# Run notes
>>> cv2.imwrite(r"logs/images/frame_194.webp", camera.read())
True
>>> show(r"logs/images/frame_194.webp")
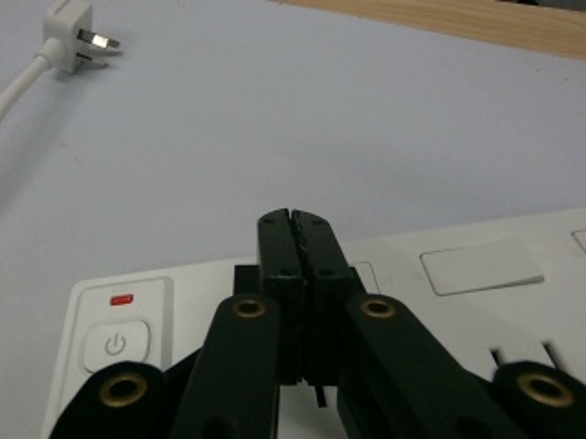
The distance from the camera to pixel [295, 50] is 23.9 centimetres.
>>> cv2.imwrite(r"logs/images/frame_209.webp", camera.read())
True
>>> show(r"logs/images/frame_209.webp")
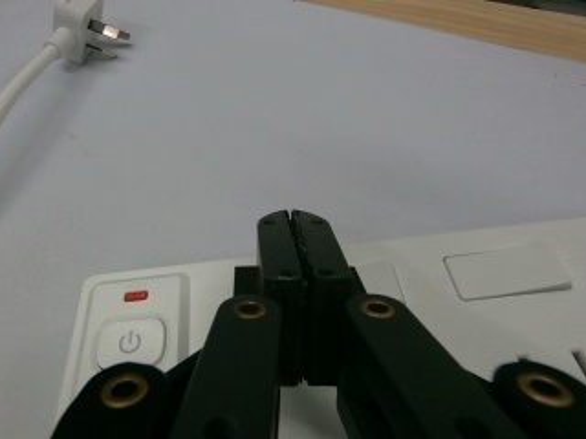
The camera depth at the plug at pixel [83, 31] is 21.4 centimetres.
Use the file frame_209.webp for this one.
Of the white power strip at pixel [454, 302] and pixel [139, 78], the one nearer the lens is the white power strip at pixel [454, 302].
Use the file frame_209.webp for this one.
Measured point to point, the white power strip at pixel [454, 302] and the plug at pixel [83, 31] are 23.1 centimetres apart.
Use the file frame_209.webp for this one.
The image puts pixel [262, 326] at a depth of 6.5 centimetres.
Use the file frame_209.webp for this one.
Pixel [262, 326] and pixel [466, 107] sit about 17.6 centimetres from each other.
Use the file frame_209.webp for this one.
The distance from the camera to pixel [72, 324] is 13.0 centimetres.
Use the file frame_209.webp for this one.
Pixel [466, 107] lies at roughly 20.0 centimetres from the camera.
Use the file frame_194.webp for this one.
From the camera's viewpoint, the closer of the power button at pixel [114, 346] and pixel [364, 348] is pixel [364, 348].
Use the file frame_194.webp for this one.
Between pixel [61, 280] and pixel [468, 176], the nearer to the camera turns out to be pixel [61, 280].
